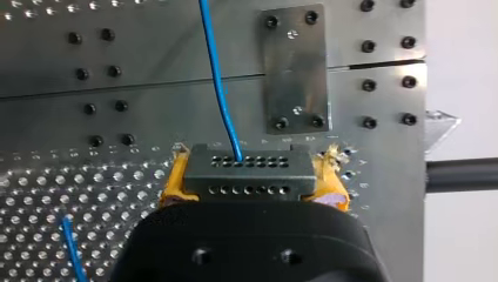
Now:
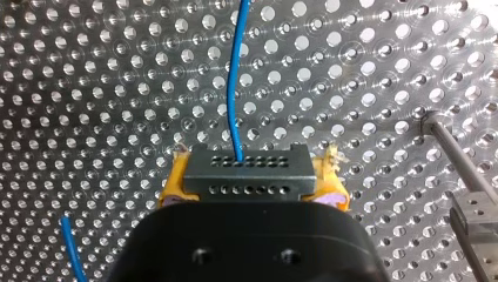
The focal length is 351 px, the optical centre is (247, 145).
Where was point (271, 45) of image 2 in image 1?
hidden
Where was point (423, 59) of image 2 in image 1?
hidden
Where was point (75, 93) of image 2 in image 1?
[24, 253]
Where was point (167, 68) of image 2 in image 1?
[95, 241]
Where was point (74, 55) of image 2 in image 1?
[25, 228]
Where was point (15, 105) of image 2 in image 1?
out of view
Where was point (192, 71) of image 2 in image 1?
[113, 244]
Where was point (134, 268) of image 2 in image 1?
on the gripper
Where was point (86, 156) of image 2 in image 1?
out of view
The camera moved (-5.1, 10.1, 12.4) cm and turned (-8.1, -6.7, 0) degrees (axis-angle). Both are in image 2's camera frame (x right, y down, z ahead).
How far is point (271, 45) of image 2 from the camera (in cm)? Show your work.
Same point in image 1: hidden, so can't triangulate
Estimated depth ~ 23.2 cm
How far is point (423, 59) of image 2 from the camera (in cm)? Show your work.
Same point in image 1: hidden, so can't triangulate
Estimated depth ~ 21.4 cm
